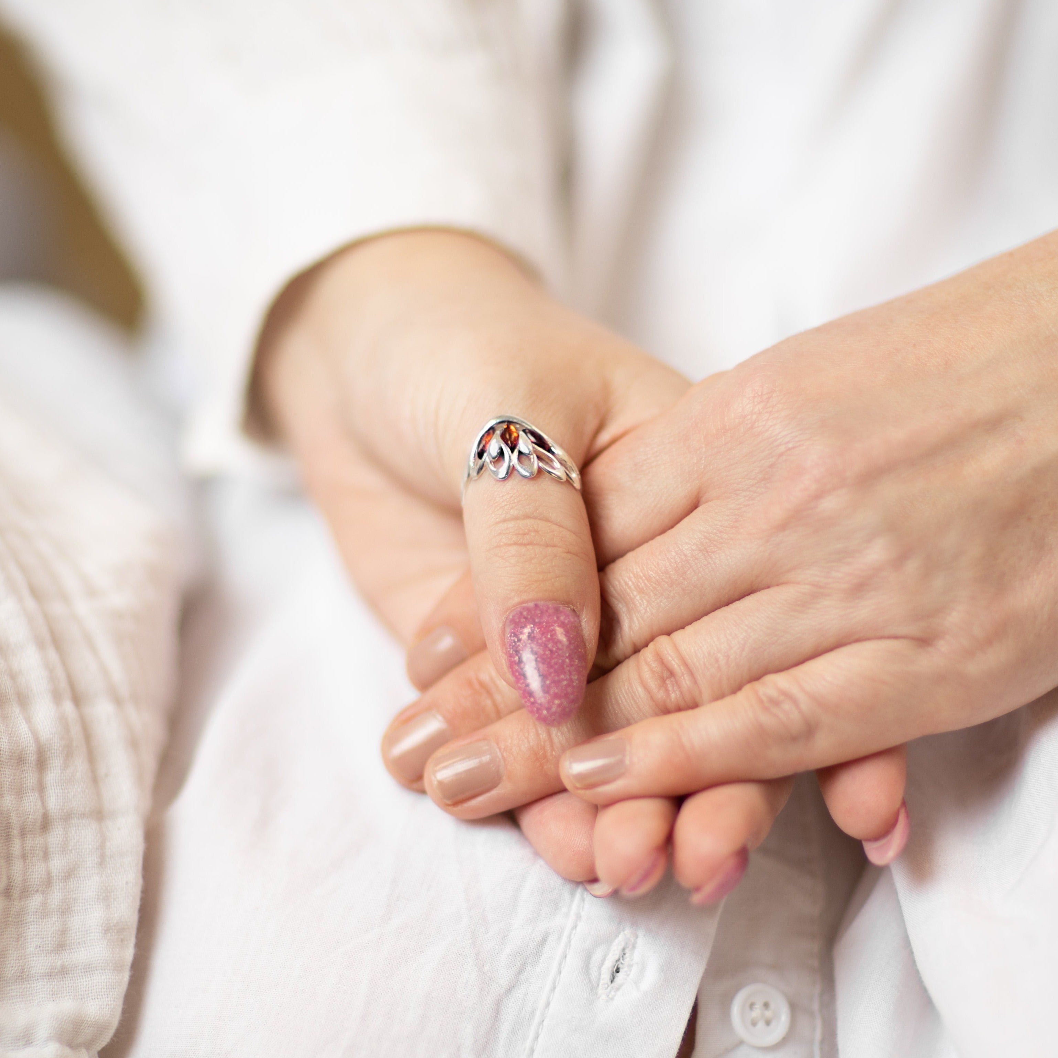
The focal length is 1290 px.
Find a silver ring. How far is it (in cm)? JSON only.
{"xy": [517, 453], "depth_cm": 24.0}
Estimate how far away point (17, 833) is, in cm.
22.8
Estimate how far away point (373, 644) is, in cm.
29.7
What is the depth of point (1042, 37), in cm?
32.0
